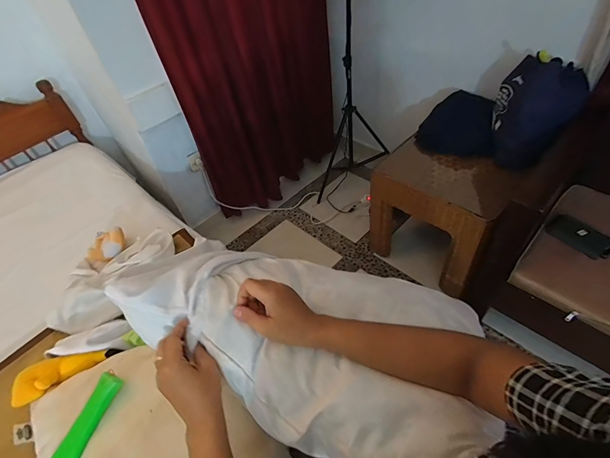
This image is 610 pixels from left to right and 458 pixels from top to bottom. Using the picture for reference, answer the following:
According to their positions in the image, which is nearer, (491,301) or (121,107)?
(491,301)

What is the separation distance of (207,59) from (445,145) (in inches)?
41.49

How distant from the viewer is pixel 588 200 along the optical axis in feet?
3.472

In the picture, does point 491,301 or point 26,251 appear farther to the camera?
point 491,301

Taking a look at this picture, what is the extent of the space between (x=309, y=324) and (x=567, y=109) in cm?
108.4

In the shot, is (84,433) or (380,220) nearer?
(84,433)

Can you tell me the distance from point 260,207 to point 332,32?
3.040 feet

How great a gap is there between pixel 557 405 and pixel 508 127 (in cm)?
104.7

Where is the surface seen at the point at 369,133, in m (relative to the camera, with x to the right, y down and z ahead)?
(0.351, -0.519, 1.786)

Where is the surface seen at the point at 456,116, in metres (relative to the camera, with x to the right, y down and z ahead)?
(0.618, -0.457, 1.346)

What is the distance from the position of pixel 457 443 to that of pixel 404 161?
109.2 centimetres

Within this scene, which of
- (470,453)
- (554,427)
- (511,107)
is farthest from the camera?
(511,107)

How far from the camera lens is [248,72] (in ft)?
4.767

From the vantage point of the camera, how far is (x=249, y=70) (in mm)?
1454

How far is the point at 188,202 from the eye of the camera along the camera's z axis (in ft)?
5.369

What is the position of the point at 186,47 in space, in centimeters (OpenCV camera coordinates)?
(-44.4, -68.1, 123.6)

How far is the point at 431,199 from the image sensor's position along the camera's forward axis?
3.631ft

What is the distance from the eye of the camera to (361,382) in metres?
0.430

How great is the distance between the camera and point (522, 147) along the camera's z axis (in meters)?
1.114

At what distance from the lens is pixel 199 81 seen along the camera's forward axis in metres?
1.346

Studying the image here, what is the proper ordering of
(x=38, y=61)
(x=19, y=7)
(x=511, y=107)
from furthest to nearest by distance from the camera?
(x=38, y=61), (x=19, y=7), (x=511, y=107)

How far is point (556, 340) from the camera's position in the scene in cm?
99.8

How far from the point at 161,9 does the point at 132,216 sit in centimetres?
70.6
